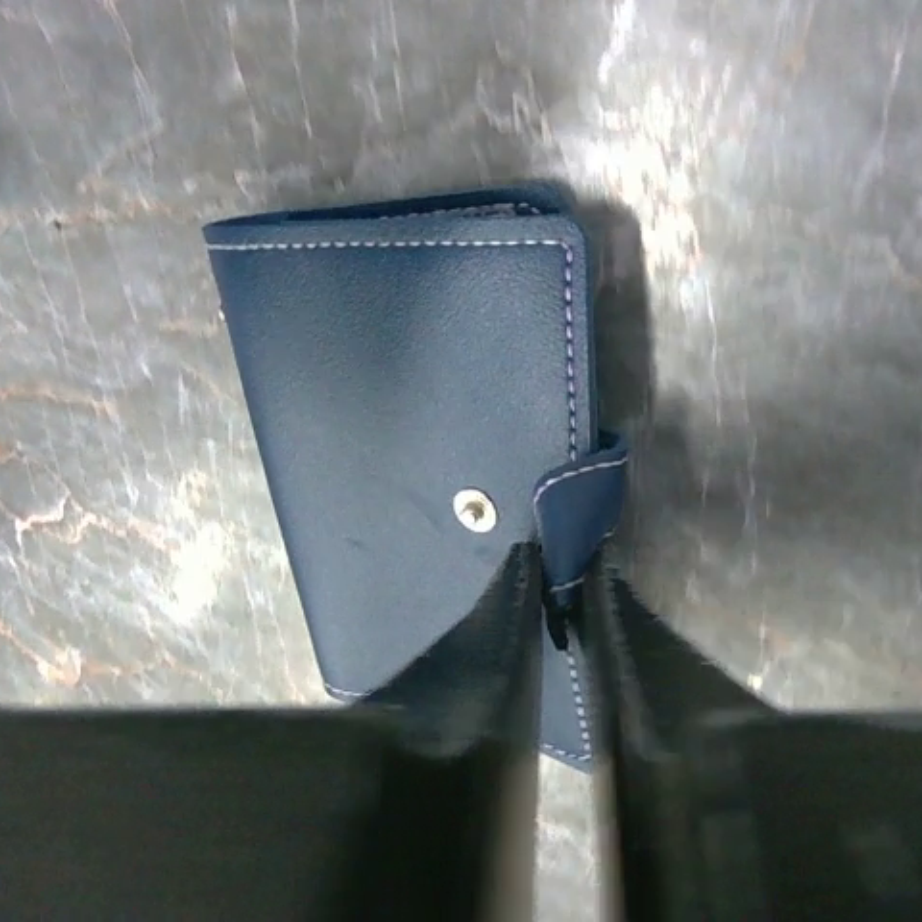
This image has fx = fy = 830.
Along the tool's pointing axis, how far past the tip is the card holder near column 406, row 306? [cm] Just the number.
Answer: 2.9
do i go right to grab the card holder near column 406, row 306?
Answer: nope
